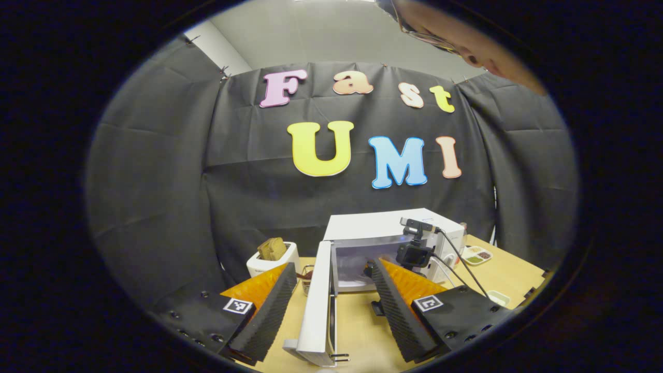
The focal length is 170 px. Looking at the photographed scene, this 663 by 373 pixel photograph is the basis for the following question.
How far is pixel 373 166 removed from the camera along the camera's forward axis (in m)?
0.866

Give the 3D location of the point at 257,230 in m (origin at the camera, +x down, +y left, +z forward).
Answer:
(0.242, 0.386, 0.776)

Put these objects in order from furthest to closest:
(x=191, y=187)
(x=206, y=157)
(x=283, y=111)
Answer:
(x=283, y=111), (x=206, y=157), (x=191, y=187)

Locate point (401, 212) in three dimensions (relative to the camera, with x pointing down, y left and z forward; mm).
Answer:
(112, -304, 665)

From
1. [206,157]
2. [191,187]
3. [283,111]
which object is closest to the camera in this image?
[191,187]

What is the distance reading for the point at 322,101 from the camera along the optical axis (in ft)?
2.854

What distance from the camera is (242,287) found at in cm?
8.4

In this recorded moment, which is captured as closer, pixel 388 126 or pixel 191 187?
pixel 191 187

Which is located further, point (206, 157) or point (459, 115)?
point (459, 115)

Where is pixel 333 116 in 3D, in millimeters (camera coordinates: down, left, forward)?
(-477, -11, 869)

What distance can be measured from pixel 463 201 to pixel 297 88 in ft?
4.622

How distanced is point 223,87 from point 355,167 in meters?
1.118

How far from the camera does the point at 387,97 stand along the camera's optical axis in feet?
2.903

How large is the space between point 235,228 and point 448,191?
50.83 inches

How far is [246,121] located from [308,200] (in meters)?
0.642

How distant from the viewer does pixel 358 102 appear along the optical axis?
2.883 ft

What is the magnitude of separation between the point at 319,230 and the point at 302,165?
388 mm

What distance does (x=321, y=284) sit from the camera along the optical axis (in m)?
0.238

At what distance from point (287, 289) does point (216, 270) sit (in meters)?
0.919

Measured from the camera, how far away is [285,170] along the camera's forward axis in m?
0.803

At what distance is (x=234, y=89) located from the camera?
2.606ft

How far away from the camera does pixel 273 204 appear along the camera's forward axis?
0.789m

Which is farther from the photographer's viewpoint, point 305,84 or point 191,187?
point 305,84
